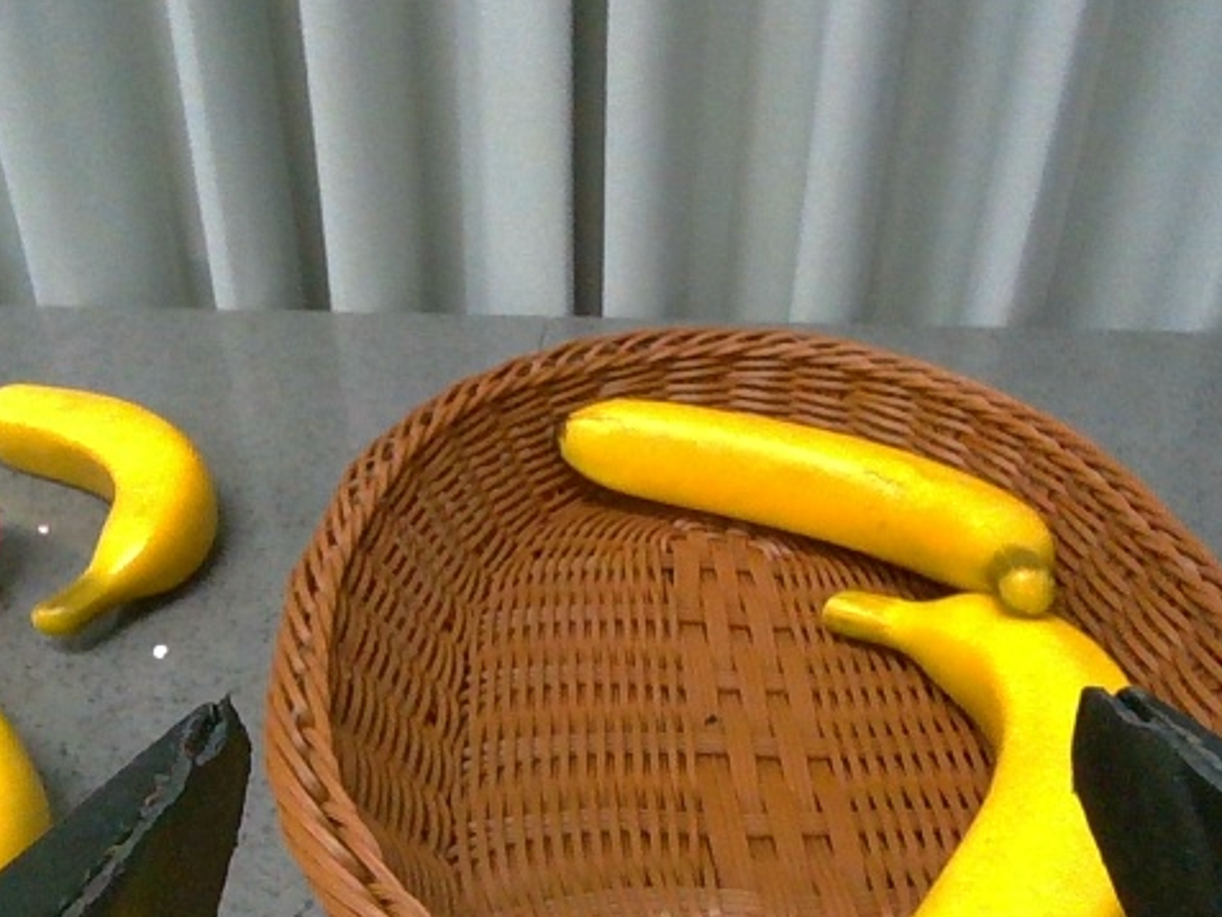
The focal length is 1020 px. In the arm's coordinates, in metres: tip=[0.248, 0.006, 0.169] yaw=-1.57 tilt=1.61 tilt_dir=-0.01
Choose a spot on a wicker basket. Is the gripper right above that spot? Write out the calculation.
Wicker basket: at (626, 823)
Spot straight below the gripper: below the picture
Offset right in the picture ≈ 0.011 m
Offset up in the picture ≈ 0.122 m
Picture right, in the arm's axes = (cos(yaw), sin(yaw)) = (cos(-1.57), sin(-1.57)) = (0.001, -1.000)
Picture up, in the arm's axes = (-sin(yaw), cos(yaw)) = (1.000, 0.001)
Move = offset right * picture right + offset up * picture up = 0.011 * (0.001, -1.000) + 0.122 * (1.000, 0.001) = (0.122, -0.011) m
Target = tip + move = (0.248, 0.006) + (0.122, -0.011) = (0.370, -0.005) m
Distance to move = sqrt(0.122^2 + (-0.011)^2) = 0.122 m
Lined up (within 0.02 m)? 0.122 >= 0.02, so no
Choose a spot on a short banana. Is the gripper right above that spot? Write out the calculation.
Short banana: at (897, 505)
Spot straight below the gripper: below the picture
Offset right in the picture ≈ 0.108 m
Offset up in the picture ≈ 0.221 m
Picture right, in the arm's axes = (cos(yaw), sin(yaw)) = (cos(-1.57), sin(-1.57)) = (0.001, -1.000)
Picture up, in the arm's axes = (-sin(yaw), cos(yaw)) = (1.000, 0.001)
Move = offset right * picture right + offset up * picture up = 0.108 * (0.001, -1.000) + 0.221 * (1.000, 0.001) = (0.221, -0.108) m
Target = tip + move = (0.248, 0.006) + (0.221, -0.108) = (0.469, -0.102) m
Distance to move = sqrt(0.221^2 + (-0.108)^2) = 0.246 m
Lined up (within 0.02 m)? 0.246 >= 0.02, so no
